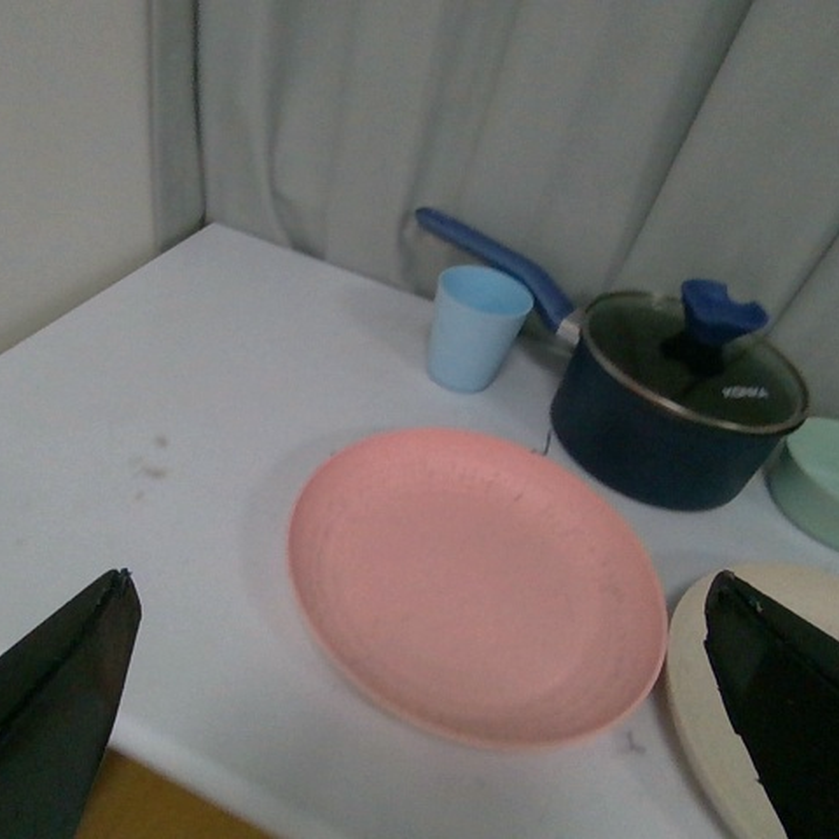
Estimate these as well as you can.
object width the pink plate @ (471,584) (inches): 8.7
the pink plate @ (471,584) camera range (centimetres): 42.6
